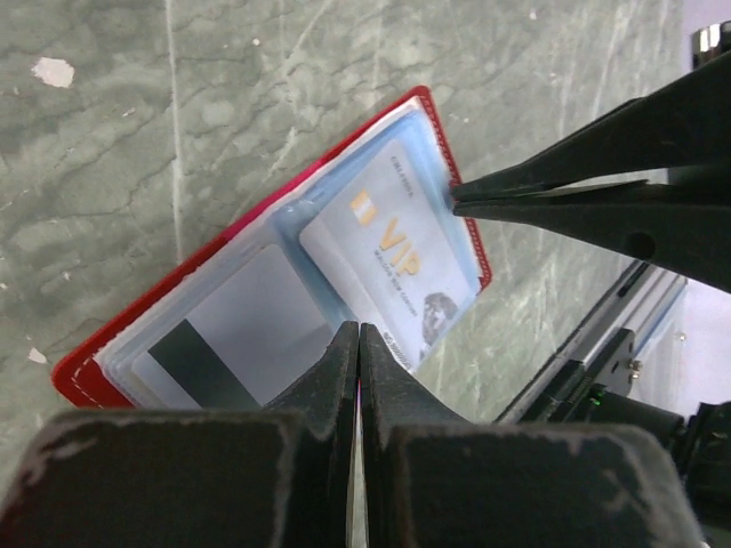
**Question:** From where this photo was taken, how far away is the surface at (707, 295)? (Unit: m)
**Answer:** 0.521 m

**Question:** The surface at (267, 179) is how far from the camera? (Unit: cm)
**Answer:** 14.4 cm

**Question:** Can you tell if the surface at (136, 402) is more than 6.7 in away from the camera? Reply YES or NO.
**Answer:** NO

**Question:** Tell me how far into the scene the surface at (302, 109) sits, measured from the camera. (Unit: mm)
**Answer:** 148 mm

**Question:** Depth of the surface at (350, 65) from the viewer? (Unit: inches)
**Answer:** 6.2 in

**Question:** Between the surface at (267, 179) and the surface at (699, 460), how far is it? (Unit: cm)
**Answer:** 30.2 cm

